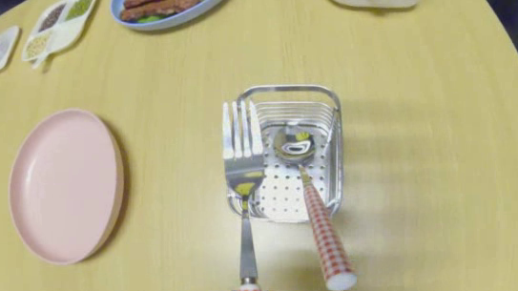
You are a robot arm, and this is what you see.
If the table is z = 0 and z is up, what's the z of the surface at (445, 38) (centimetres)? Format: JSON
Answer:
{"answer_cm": 0.0}
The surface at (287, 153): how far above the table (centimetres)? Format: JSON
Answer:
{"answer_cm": 2.2}
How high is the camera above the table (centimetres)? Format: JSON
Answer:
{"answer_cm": 29.8}
